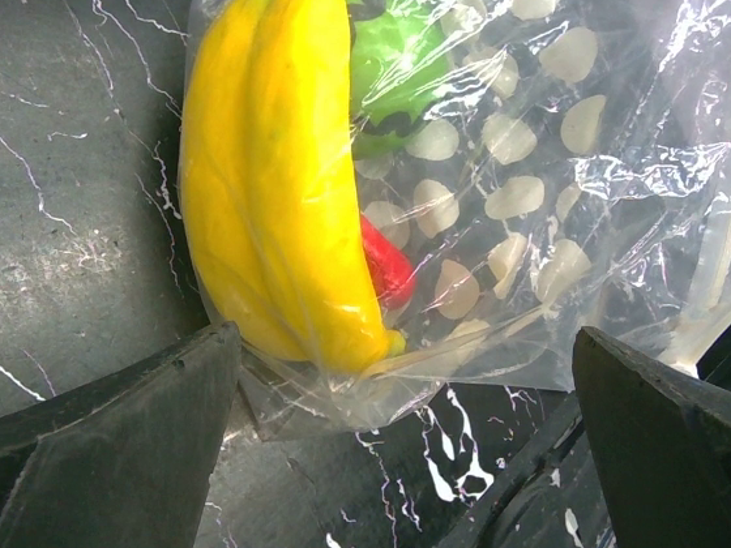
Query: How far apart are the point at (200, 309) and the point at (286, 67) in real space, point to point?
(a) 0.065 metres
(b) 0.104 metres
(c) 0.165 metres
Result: b
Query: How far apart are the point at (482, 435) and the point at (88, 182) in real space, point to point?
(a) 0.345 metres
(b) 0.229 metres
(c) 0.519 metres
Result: b
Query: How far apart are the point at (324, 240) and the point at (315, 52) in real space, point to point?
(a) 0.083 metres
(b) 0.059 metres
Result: b
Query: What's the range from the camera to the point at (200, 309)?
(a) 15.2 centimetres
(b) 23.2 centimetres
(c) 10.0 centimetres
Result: b
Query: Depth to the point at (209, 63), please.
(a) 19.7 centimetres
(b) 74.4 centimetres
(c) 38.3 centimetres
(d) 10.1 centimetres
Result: a
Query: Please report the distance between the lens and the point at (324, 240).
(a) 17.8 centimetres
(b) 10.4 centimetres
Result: a
